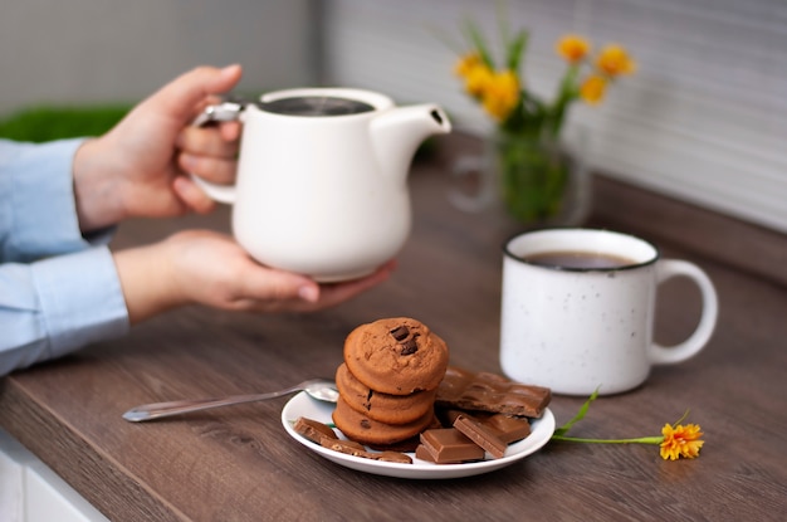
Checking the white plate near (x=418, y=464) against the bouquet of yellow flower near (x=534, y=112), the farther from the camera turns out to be the bouquet of yellow flower.
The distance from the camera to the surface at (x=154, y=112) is 1105mm.
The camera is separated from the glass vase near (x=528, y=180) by 1276mm.
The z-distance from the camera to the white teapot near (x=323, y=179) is 988mm.
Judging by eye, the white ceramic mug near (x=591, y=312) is 949mm from the camera.
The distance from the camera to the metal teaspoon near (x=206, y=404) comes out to 950mm.
